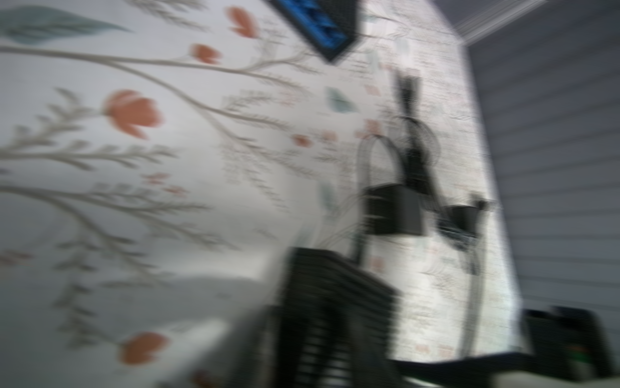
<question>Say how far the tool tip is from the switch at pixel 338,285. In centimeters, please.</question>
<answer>Roughly 1.9 centimetres.</answer>
